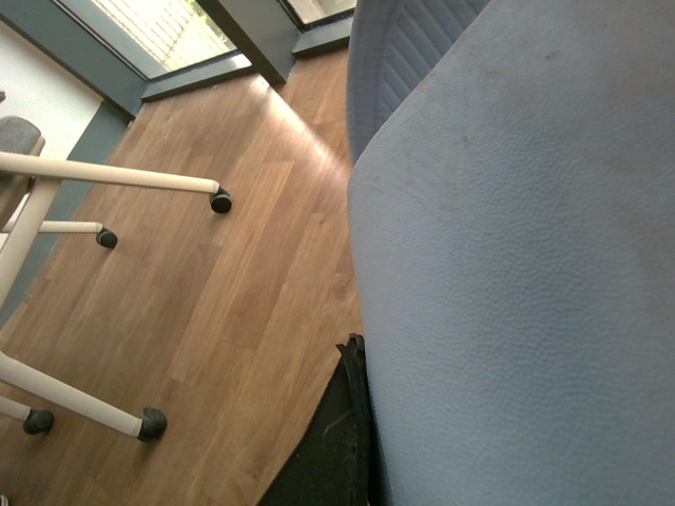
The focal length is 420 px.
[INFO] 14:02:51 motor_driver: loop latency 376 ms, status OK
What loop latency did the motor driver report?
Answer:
The motor driver reported a loop latency of 376 ms.
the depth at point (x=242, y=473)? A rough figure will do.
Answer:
approximately 27 inches
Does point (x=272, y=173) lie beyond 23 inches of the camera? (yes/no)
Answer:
yes
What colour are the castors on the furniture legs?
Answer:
The castors are black.
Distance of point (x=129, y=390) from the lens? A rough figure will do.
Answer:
approximately 36 inches
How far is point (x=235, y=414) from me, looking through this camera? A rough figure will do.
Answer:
approximately 29 inches
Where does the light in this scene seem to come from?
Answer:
Daylight through the windows
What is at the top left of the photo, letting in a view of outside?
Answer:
A window
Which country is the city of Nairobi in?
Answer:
Nairobi is in Kenya.
